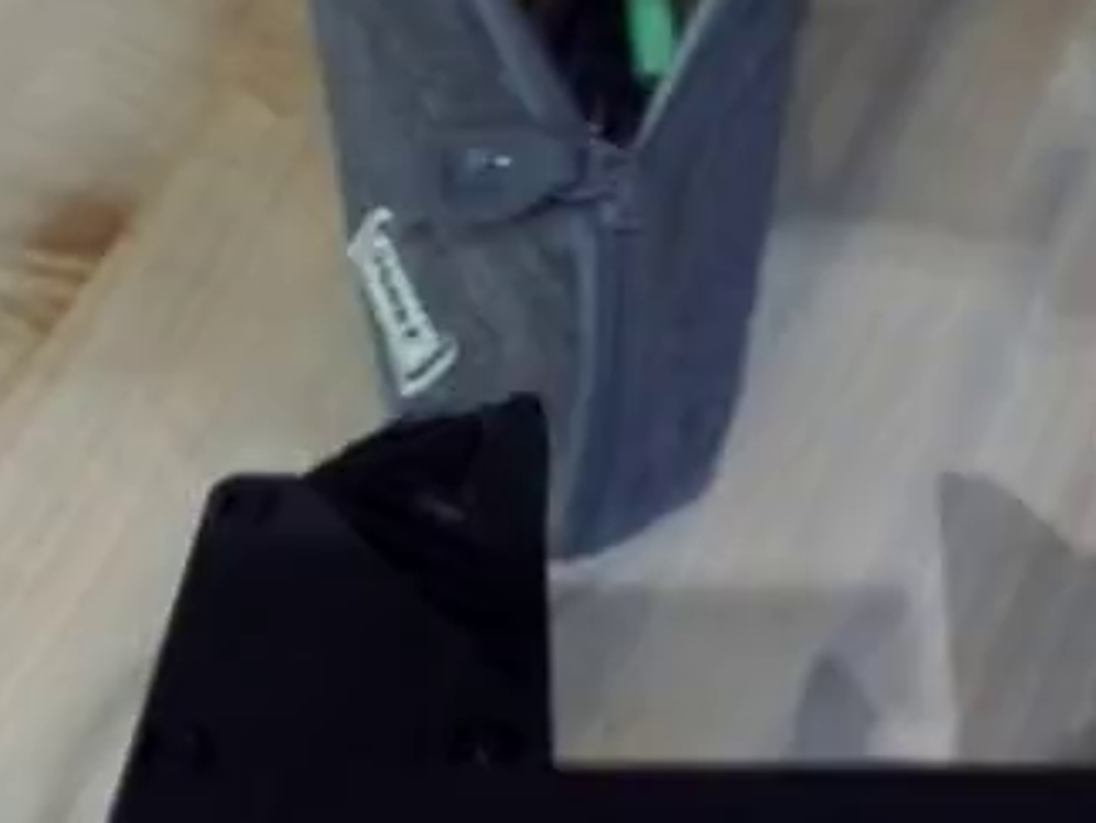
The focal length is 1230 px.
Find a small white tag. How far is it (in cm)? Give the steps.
Pixel: (416, 345)
Opposite edges: (358, 230), (435, 384)
Size in pixels = √((435 - 358)² + (384 - 230)²) = 172 px
True size ≈ 3.9 cm
Depth = focal length · true size / size in pixels = 1230 · 3.9 / 172 = 27.9 cm
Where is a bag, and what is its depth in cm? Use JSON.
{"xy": [551, 237], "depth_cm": 22.0}
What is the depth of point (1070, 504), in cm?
30.1
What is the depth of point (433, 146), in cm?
23.7
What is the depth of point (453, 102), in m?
0.232
